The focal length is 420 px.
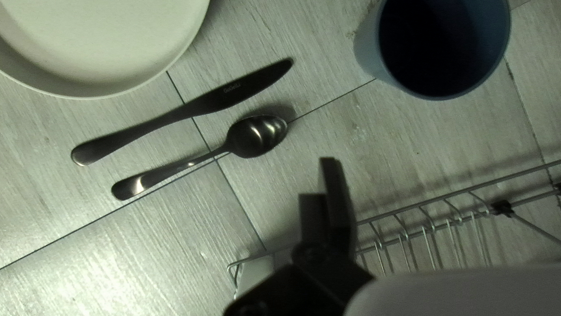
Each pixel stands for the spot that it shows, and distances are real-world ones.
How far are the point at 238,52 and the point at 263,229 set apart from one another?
0.185 metres

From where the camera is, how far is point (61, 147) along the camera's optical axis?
0.437 meters

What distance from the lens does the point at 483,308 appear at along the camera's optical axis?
0.074 m

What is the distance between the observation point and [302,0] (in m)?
0.413

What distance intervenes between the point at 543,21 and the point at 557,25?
16mm

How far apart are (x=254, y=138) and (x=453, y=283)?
1.140 ft

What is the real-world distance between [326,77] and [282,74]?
4.4 centimetres

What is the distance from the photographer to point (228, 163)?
1.445ft

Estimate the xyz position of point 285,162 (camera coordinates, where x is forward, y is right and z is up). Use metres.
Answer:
(0.440, 0.005, -0.005)

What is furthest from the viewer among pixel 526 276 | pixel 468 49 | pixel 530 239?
pixel 530 239

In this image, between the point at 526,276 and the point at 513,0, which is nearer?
the point at 526,276

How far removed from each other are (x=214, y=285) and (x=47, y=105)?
25.2cm

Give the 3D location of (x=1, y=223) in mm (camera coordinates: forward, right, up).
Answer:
(451, -293, -69)

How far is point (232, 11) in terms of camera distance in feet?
1.360

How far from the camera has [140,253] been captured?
458mm

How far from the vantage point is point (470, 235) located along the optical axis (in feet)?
1.496

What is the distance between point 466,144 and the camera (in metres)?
0.438

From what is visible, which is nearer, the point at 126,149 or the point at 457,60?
the point at 457,60

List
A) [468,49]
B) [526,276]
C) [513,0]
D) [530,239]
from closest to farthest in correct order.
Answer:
[526,276] → [468,49] → [513,0] → [530,239]

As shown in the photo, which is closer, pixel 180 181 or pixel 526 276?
pixel 526 276

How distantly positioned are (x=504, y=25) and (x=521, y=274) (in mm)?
226

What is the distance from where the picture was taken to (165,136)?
0.435 meters

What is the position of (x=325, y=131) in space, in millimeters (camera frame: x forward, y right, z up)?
(435, 46, 27)
